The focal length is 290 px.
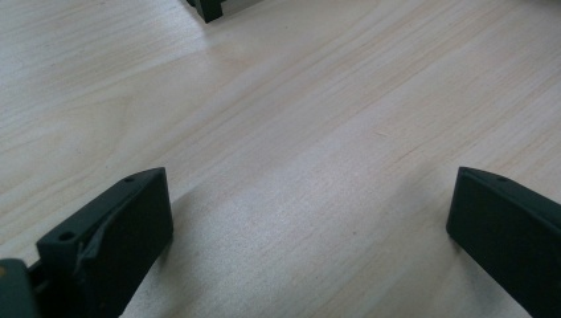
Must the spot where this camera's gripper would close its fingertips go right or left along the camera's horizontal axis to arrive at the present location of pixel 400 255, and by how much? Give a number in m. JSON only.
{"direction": "right", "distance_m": 0.030}

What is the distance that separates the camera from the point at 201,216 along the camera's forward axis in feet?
0.334

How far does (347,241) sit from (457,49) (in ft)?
0.358

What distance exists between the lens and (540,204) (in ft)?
0.206

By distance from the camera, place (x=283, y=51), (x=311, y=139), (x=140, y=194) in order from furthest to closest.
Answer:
(x=283, y=51) > (x=311, y=139) > (x=140, y=194)

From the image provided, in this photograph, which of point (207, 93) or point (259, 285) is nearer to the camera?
point (259, 285)

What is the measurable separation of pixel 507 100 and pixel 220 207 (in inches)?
5.09

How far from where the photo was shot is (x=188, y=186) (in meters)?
0.107

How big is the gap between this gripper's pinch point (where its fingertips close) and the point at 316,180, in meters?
0.007

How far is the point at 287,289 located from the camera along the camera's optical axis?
0.091 meters

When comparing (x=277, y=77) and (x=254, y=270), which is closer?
(x=254, y=270)

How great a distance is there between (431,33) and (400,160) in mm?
76

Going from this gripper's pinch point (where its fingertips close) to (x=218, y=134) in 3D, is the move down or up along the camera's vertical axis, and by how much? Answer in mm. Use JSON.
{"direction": "up", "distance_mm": 17}

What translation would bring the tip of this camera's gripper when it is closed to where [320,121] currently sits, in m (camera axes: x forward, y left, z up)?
(0.005, -0.007, 0.023)

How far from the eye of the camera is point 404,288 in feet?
0.300

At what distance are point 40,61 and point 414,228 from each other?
0.581ft

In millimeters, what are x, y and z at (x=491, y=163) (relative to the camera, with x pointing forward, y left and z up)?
(110, -82, -2)

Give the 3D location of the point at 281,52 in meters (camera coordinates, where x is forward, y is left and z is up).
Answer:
(0.136, 0.000, 0.051)

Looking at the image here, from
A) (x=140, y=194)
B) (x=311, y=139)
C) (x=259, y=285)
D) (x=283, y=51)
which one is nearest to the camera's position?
(x=140, y=194)

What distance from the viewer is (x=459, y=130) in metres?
0.117

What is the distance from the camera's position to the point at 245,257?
0.096 metres

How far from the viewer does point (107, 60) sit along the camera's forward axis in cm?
13.4

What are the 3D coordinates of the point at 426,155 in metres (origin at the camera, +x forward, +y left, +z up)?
(0.112, -0.057, 0.001)

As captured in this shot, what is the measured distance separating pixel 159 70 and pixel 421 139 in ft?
0.387

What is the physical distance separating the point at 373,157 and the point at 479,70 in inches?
2.79

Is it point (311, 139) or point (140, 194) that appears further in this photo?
point (311, 139)

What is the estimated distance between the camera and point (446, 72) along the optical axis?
13.1cm
